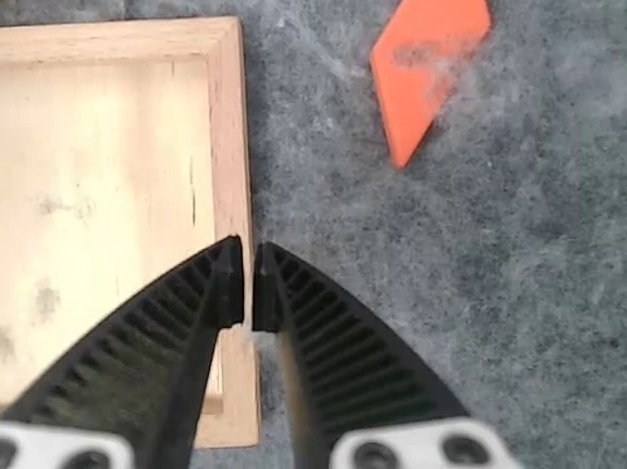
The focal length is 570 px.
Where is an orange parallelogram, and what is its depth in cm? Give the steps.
Location: (429, 35)
Opposite edges: (392, 15), (464, 59)
Apparent size = sqrt((464 - 392)^2 + (59 - 15)^2) = 84 px
Real size ≈ 2.5 cm
Distance from the camera = focal length * real size / apparent size = 570 * 2.5 / 84 = 17.0 cm
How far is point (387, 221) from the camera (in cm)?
17.2
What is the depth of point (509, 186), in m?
0.170
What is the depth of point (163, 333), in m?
0.099
